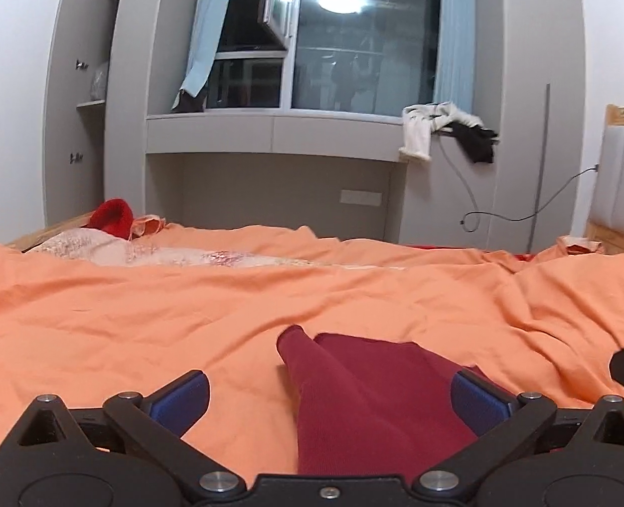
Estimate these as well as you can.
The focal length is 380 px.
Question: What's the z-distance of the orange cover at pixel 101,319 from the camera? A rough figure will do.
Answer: It's about 0.5 m away.

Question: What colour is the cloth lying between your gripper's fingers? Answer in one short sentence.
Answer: The cloth is dark red.

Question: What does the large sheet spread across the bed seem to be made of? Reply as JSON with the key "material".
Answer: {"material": "fabric"}

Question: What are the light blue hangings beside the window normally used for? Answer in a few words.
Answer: Covering the window

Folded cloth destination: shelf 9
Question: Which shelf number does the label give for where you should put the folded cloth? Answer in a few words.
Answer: Shelf 9

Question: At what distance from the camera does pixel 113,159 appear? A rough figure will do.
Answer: It's 1.9 m away.

